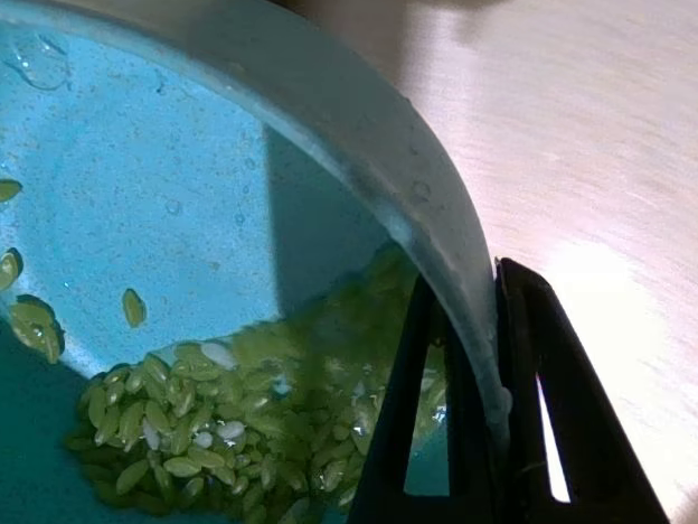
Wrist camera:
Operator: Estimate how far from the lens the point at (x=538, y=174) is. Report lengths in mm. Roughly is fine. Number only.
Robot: 352
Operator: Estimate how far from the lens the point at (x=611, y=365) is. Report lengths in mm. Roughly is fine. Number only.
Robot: 361
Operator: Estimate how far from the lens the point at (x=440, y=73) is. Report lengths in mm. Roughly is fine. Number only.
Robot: 354
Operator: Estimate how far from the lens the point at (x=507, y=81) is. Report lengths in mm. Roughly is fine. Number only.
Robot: 346
